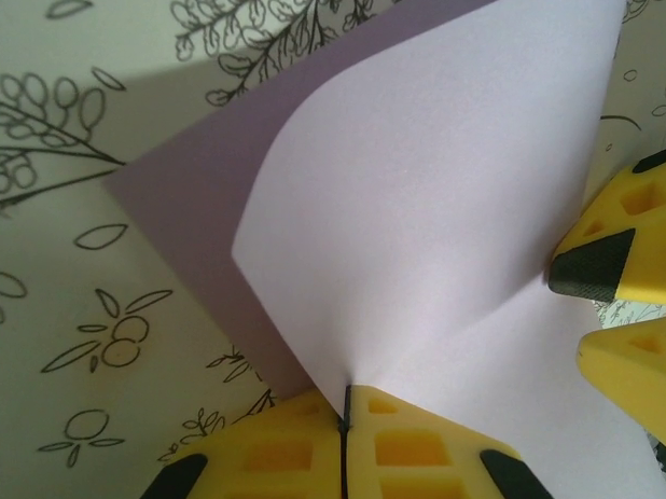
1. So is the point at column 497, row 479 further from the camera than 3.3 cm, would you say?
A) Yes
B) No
A
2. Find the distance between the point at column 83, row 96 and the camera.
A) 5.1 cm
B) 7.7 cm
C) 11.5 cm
A
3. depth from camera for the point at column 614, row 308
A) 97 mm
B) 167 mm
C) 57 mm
B
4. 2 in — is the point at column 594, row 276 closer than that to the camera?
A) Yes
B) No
B
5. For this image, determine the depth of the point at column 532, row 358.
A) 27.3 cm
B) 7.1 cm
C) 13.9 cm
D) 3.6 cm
C
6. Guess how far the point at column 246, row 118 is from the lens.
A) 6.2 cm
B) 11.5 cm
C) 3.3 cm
A
